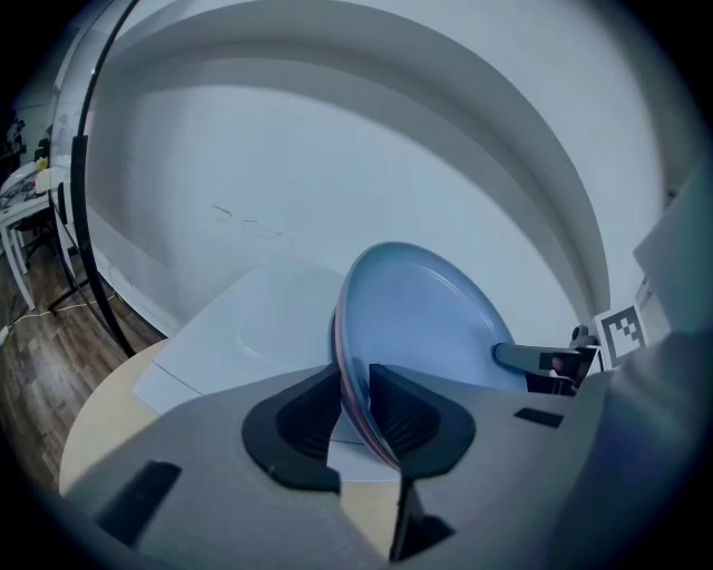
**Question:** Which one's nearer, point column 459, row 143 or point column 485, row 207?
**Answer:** point column 459, row 143

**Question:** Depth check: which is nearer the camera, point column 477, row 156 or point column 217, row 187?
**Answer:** point column 477, row 156

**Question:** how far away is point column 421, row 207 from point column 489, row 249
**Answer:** around 24.2 centimetres

